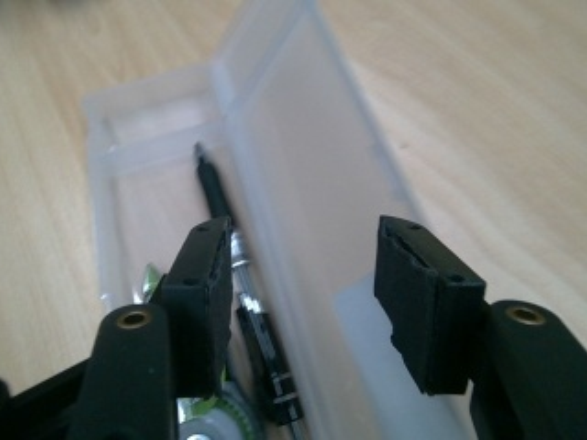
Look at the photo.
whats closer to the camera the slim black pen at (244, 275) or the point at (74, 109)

the slim black pen at (244, 275)

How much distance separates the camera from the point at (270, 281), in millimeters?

183 millimeters

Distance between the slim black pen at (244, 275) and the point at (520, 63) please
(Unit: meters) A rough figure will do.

0.20 meters

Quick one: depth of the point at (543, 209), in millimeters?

195 millimeters

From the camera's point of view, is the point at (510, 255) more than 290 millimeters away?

no

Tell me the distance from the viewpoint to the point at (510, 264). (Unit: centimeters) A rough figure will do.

18 centimeters

